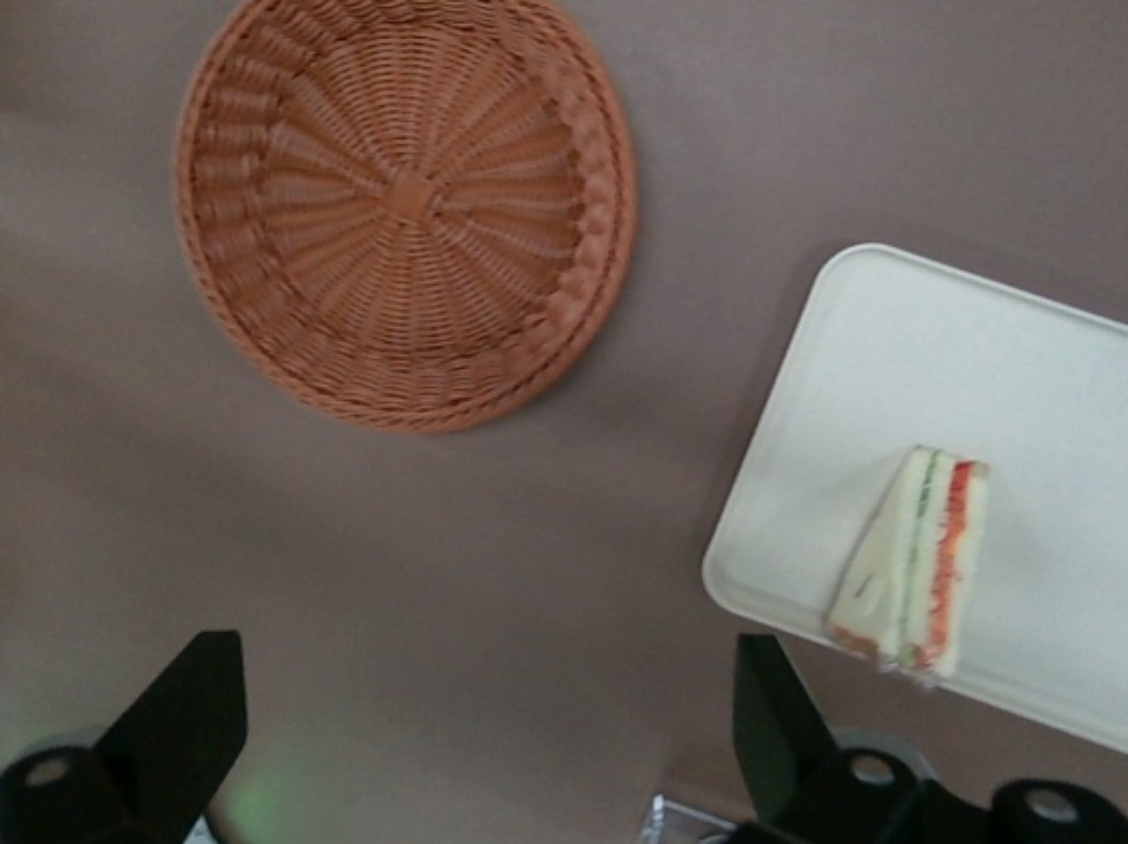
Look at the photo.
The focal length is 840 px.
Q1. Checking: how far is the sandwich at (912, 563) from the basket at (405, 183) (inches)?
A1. Straight line: 15.5 in.

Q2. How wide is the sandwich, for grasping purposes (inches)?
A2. It's about 2.9 in across.

